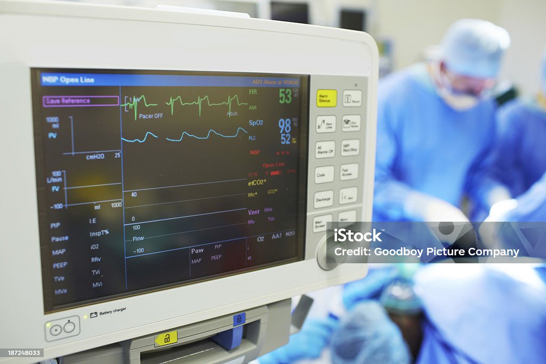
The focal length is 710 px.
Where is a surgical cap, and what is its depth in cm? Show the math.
Location: (474, 48)
Edges: (440, 49), (507, 46)
Apparent size = sqrt((507 - 440)^2 + (49 - 46)^2) = 67 px
Physical size: about 19.5 cm
Distance from the camera = focal length * physical size / apparent size = 710 * 19.5 / 67 = 206.6 cm
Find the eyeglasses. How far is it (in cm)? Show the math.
Location: (467, 84)
Edges: (441, 78), (491, 89)
Apparent size = sqrt((491 - 441)^2 + (89 - 78)^2) = 51 px
Physical size: about 15.0 cm
Distance from the camera = focal length * physical size / apparent size = 710 * 15.0 / 51 = 208.8 cm
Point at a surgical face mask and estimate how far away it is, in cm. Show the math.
Location: (451, 93)
Edges: (430, 66), (471, 108)
Apparent size = sqrt((471 - 430)^2 + (108 - 66)^2) = 59 px
Physical size: about 17.5 cm
Distance from the camera = focal length * physical size / apparent size = 710 * 17.5 / 59 = 210.6 cm
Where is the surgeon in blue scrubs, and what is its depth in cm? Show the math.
Location: (440, 129)
Edges: (411, 220), (475, 19)
Apparent size = sqrt((475 - 411)^2 + (220 - 19)^2) = 211 px
Physical size: about 63.5 cm
Distance from the camera = focal length * physical size / apparent size = 710 * 63.5 / 211 = 213.7 cm
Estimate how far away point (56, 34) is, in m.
1.058
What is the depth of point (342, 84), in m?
1.205
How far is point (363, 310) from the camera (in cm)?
156.6
